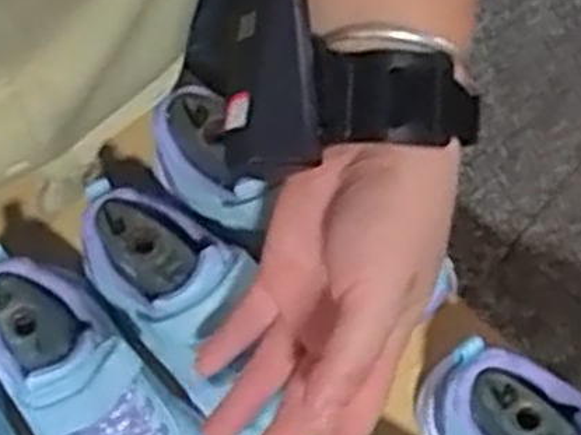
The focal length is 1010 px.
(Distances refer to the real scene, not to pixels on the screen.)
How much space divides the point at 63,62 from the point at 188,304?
6.44 inches

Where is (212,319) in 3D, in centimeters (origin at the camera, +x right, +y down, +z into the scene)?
(-3.7, 4.9, 49.0)

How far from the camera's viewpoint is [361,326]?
37.4 cm

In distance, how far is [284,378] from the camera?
1.446ft

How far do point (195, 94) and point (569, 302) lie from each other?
3.004ft

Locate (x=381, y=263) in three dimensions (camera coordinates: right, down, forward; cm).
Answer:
(3.4, 1.7, 37.5)

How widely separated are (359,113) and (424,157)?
0.101 ft

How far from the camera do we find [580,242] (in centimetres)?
135.8

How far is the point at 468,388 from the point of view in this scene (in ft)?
1.601

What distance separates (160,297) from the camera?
49.7cm

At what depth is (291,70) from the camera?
1.263 feet

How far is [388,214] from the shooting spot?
1.236 ft

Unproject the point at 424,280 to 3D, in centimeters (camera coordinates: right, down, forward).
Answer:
(5.1, 2.4, 38.1)

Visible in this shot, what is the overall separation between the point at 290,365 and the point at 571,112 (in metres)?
1.090

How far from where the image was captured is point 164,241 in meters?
0.505

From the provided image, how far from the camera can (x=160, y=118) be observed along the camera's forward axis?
21.37 inches
